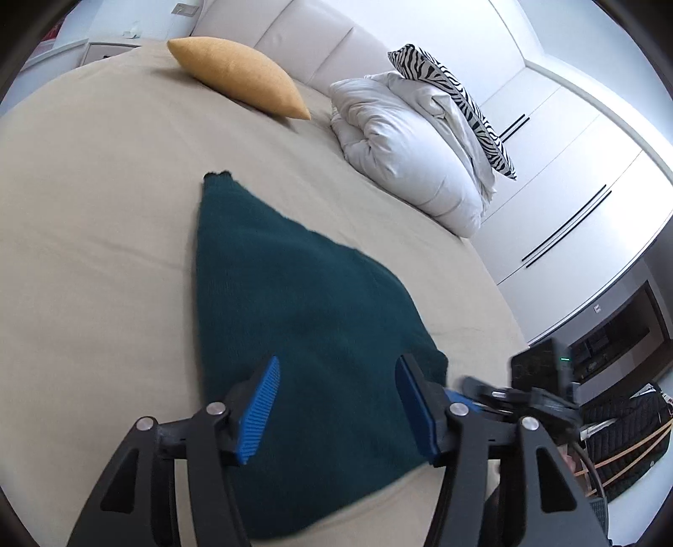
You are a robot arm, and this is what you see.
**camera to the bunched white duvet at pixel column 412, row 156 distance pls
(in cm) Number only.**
56.5

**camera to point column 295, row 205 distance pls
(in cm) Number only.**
33.0

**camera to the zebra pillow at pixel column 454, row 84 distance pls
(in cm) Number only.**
48.5

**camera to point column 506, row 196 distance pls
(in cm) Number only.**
149.6

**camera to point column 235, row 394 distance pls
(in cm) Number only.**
8.1

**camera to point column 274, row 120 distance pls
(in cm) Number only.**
50.6

